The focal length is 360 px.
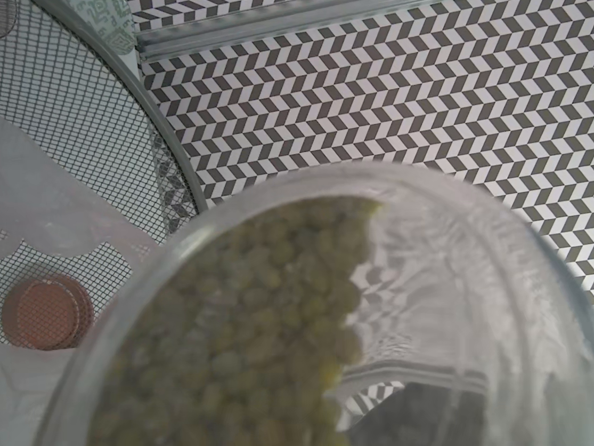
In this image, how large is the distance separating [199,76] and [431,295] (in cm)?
69.2

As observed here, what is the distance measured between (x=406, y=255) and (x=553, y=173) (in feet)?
2.009

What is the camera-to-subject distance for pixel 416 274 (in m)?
0.090

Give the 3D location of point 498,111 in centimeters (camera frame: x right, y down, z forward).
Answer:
(34.2, -17.7, 56.9)

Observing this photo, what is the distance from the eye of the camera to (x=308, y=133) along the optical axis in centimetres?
65.5

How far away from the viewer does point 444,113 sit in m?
0.593

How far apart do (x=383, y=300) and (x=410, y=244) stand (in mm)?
16

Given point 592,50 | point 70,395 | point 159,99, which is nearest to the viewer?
point 70,395

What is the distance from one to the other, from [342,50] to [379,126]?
0.135m

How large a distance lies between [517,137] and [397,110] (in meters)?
0.206

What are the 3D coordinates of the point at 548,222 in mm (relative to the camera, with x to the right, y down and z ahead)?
(428, -2, 546)

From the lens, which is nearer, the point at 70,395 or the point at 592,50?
the point at 70,395

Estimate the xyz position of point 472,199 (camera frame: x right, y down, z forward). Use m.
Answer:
(0.050, -0.006, 0.094)

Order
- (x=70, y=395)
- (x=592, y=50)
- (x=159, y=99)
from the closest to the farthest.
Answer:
1. (x=70, y=395)
2. (x=592, y=50)
3. (x=159, y=99)

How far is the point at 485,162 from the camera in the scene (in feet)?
1.886

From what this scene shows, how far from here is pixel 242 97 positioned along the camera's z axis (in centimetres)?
68.2

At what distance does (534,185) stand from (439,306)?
23.63 inches

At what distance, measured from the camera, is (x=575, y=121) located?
0.533m

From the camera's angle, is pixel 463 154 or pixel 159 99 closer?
pixel 463 154

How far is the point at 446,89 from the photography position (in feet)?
1.936

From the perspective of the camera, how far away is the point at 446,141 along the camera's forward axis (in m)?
0.594

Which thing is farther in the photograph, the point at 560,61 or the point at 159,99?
the point at 159,99

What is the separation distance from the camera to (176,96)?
27.96 inches
